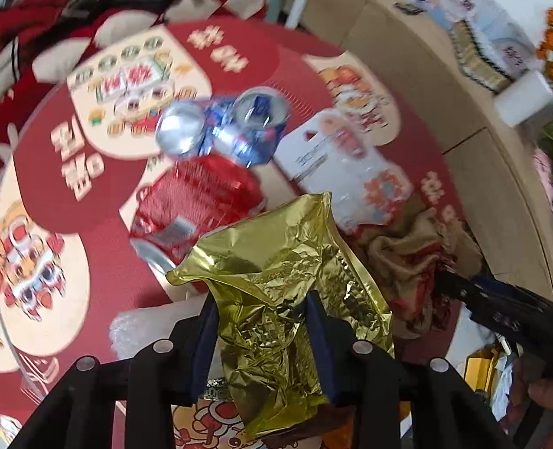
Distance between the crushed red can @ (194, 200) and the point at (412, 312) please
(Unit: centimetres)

19.6 centimetres

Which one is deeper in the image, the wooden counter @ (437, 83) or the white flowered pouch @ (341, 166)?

the wooden counter

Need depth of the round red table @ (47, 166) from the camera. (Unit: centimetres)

19.0 centimetres

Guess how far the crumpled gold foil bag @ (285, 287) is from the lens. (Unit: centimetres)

11.8 centimetres

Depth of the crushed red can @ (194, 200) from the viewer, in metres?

0.191 metres

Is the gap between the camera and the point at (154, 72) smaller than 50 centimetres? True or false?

true

